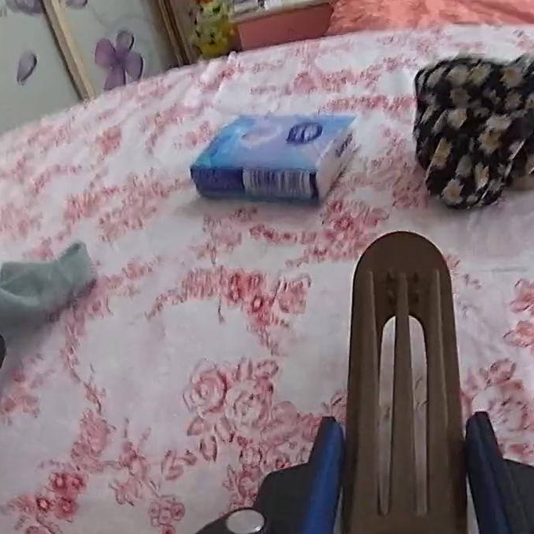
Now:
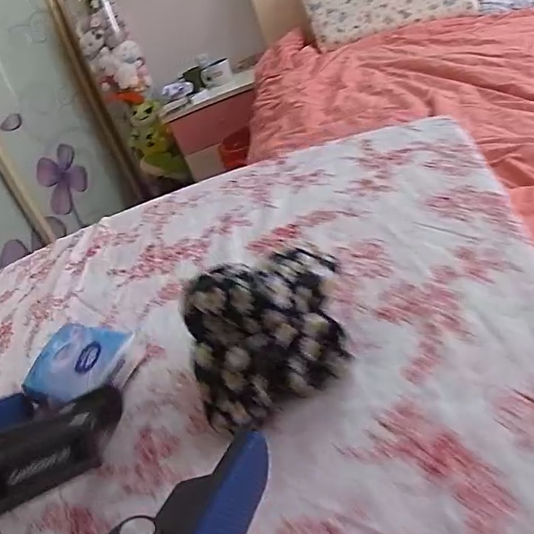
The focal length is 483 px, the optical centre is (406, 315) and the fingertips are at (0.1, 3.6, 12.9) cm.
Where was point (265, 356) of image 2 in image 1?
[526, 127]
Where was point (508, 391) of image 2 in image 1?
out of view
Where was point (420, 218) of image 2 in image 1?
out of view
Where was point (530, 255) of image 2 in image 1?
out of view
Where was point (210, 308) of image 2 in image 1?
[469, 80]
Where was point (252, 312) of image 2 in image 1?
[520, 87]
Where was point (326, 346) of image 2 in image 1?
out of view
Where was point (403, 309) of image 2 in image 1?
out of view
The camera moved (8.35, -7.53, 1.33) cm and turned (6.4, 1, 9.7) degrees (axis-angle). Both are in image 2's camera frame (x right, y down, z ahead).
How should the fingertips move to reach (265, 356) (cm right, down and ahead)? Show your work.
In image 1: (526, 127)
Lens distortion: significant, but it mostly cancels in the depth
Without the rotation = (526, 127) rotated by (-6.4, -1, -9.7) degrees = (485, 171)
Disparity in x = 485 - 265 = 220 px
Pixels from centre = 485 - 406 = 79 px
Depth = (focal length · move right - pixels from centre · move ahead) / disparity = (483 · 8.35 - 79 · 1.33) / 220 = (4033.05 - 105.07) / 220 = 3927.98 / 220 = 17.9 cm
Right of the camera ≈ -5.4 cm
Down from the camera ≈ 1.6 cm
From the fingertips = (right, down, depth) - fingertips = (-5.4, 1.6, 17.9) - (0.1, 3.6, 12.9) = (-5.5, -2.0, 5.0) cm
If I closed now, would that point be between the fingertips? no
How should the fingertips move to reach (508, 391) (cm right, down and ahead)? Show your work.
In image 1: out of view, so can't triangulate
Estimated depth ≈ 18.4 cm
Right of the camera ≈ 4.0 cm
Down from the camera ≈ 3.0 cm
From the fingertips = (right, down, depth) - fingertips = (4.0, 3.0, 18.4) - (0.1, 3.6, 12.9) = (3.9, -0.6, 5.5) cm
If I closed now, would that point be between the fingertips? no
